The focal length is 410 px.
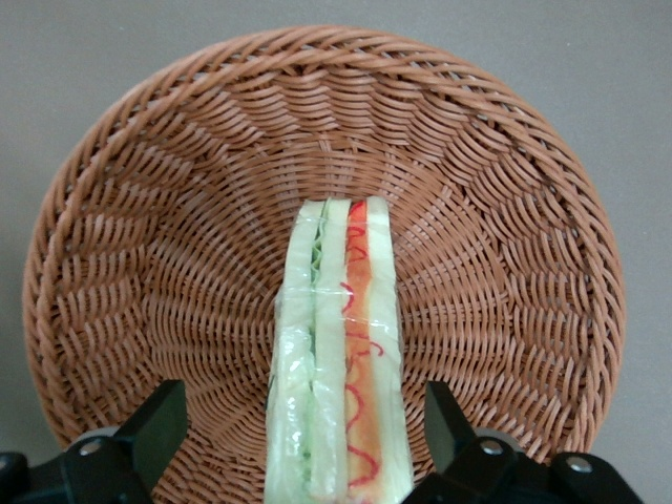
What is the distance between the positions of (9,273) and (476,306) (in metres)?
0.283

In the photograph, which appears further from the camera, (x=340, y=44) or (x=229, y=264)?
(x=229, y=264)

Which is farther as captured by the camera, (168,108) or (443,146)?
(443,146)

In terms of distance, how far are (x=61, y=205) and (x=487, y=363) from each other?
0.786 ft

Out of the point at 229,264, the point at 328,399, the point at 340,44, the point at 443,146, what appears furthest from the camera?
the point at 229,264

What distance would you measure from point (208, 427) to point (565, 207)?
23.5cm

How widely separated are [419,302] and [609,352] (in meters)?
0.095

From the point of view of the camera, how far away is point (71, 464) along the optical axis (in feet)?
0.325

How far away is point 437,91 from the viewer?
177 mm

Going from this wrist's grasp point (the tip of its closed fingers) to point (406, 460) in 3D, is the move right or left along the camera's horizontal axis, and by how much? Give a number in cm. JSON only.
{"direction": "right", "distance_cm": 3.7}

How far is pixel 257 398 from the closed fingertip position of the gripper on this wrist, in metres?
0.097

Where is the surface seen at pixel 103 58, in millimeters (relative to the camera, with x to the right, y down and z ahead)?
(-130, -110, 223)

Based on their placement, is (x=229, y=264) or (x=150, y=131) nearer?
(x=150, y=131)

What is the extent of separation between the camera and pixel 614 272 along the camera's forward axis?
0.609ft

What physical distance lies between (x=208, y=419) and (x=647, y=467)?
28.4 cm

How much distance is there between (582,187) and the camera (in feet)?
0.586

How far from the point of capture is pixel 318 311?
168 mm

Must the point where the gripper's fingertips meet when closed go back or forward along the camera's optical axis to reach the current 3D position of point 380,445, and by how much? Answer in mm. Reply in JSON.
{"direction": "back", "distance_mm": 19}

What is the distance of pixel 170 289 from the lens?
0.782 ft

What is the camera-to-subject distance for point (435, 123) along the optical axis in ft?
0.631

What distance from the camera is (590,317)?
196mm

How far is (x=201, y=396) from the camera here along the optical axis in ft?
0.814

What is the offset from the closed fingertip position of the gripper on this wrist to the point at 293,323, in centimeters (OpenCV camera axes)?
(-0.6, -2.5, 0.3)

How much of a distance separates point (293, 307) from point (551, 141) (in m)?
0.132

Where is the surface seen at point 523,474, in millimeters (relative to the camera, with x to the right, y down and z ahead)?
(46, 54, 100)

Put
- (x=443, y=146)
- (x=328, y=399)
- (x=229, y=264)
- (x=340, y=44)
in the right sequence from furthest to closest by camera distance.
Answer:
(x=229, y=264) → (x=443, y=146) → (x=340, y=44) → (x=328, y=399)

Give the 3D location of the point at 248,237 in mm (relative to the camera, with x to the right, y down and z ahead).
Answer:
(-51, -11, 231)
